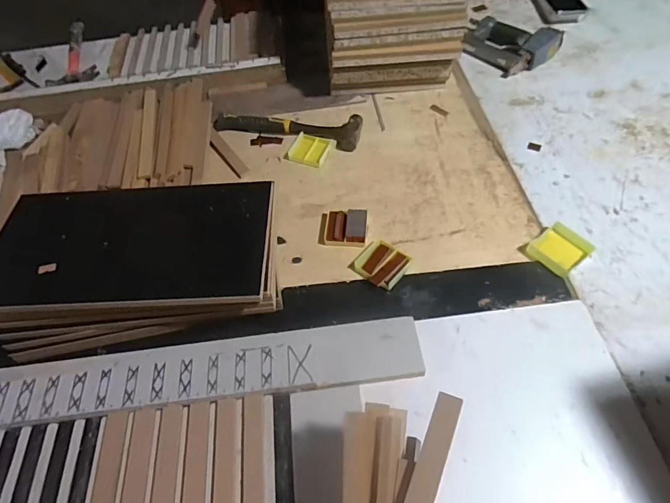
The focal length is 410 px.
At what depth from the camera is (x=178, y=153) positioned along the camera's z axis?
0.734m

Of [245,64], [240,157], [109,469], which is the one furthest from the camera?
[245,64]

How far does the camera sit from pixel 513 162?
70.8cm

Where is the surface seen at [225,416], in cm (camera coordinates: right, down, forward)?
(-12.4, 18.7, 46.9)

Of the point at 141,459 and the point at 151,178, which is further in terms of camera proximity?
the point at 151,178

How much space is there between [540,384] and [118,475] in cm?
47.8

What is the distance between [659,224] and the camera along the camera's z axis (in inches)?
24.30

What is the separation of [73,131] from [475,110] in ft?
2.540

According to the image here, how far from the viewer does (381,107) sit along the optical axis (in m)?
0.817

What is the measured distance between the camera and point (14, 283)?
53.7 cm

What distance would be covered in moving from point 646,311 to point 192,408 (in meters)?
0.587

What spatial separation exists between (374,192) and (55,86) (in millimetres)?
720

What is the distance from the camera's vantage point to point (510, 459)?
44.6 centimetres

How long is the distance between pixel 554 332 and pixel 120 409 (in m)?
0.527

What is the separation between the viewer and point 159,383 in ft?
1.573

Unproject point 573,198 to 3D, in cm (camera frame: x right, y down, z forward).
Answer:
(37.8, -8.4, 65.7)

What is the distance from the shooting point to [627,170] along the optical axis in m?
0.679

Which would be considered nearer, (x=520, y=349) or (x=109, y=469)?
(x=109, y=469)

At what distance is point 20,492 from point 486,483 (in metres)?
0.494

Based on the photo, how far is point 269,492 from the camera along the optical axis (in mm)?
427

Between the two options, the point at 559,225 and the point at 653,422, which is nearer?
the point at 653,422

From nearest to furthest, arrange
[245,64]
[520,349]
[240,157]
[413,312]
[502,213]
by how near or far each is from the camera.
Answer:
[520,349]
[413,312]
[502,213]
[240,157]
[245,64]

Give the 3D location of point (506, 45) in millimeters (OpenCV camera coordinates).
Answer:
(356, -428, 860)
